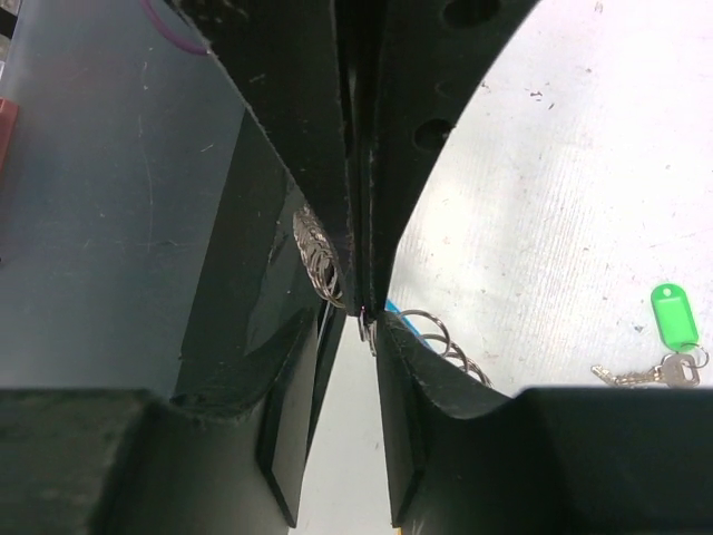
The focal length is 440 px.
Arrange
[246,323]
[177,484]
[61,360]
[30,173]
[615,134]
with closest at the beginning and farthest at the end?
[177,484] < [615,134] < [246,323] < [61,360] < [30,173]

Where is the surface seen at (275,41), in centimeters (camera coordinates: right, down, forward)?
(-1.2, -3.4, 6.6)

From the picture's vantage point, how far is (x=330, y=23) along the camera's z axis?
64 mm

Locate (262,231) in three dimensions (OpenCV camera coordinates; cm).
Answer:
(-8.8, -3.3, 42.2)

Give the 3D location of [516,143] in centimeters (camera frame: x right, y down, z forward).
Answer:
(13.4, -10.1, 36.0)

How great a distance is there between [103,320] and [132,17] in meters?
0.35

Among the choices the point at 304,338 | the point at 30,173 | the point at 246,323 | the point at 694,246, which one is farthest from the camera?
the point at 30,173

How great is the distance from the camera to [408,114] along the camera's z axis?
3.36 inches

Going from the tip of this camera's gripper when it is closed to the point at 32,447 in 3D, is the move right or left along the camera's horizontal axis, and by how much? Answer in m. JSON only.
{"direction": "left", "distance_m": 0.020}

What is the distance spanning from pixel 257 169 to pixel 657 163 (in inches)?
13.38

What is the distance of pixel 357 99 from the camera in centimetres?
8.6

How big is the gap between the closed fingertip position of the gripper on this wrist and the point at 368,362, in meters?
0.24

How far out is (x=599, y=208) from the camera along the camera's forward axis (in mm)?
336

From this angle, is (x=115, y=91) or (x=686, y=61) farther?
(x=115, y=91)

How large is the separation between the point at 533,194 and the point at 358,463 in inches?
10.53

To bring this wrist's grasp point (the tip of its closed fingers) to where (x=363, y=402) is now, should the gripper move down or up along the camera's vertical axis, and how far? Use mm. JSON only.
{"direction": "down", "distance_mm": 99}

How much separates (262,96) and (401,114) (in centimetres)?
2.7

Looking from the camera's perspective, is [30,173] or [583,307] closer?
[583,307]

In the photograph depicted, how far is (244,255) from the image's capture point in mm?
426

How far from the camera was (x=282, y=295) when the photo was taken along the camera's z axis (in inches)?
16.17

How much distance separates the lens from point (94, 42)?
20.23 inches

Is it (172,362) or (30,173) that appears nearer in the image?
(172,362)

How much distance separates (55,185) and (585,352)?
57.9 centimetres

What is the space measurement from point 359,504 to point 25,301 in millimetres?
443

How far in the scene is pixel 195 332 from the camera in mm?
435

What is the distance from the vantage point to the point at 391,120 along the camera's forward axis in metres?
0.09

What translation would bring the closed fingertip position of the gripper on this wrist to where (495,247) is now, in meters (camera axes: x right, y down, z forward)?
(0.118, -0.033, 0.208)
